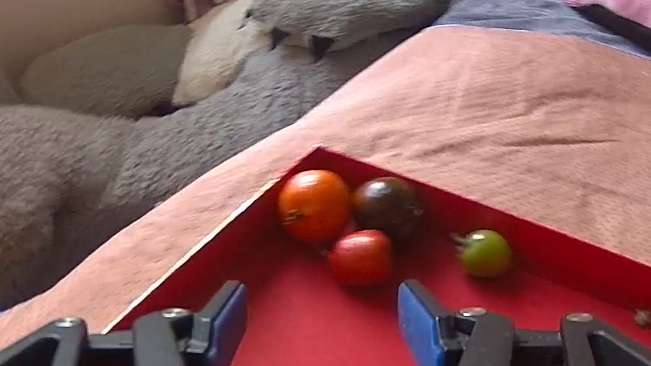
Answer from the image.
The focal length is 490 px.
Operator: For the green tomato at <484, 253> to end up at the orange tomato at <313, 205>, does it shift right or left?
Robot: Left
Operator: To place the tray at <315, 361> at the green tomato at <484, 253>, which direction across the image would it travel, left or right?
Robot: Right
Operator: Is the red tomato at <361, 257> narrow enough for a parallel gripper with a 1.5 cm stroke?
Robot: No
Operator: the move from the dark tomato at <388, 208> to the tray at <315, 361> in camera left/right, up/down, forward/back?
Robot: 3.9 cm to the left; 7.1 cm down; 4.0 cm back
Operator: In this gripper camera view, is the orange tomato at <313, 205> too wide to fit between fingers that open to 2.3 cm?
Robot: Yes
